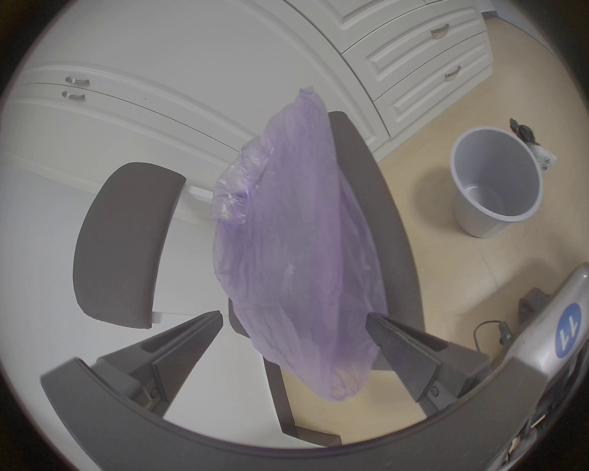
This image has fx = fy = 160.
> Which of these two is further from the camera: the spot at 413,282, the spot at 169,196?
The spot at 169,196.
> Does the spot at 160,318 or the spot at 362,101 sit farther from the camera?
The spot at 362,101.
> Hey, which is nearer the camera, the spot at 400,309 or the spot at 162,154?
The spot at 400,309.
> Tell me the distance from the camera to the spot at 204,128. [inches]
13.8 inches.
